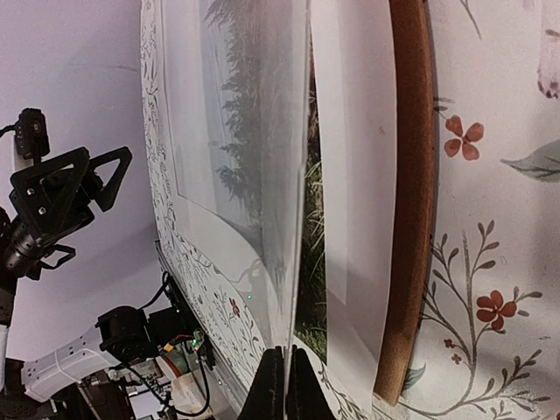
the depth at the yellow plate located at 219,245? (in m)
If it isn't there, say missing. missing
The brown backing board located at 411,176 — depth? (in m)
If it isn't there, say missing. 0.081
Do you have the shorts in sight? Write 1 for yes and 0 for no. 0
